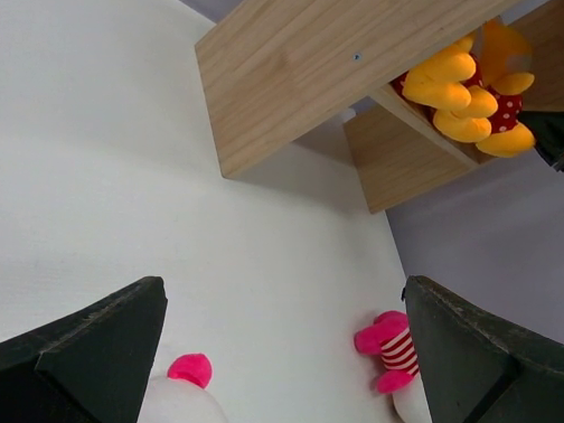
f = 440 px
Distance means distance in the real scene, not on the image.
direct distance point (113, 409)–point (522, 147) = 61.9 cm
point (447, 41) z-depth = 39.0 cm
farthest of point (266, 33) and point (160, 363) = Point (266, 33)
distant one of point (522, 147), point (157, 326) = Point (522, 147)
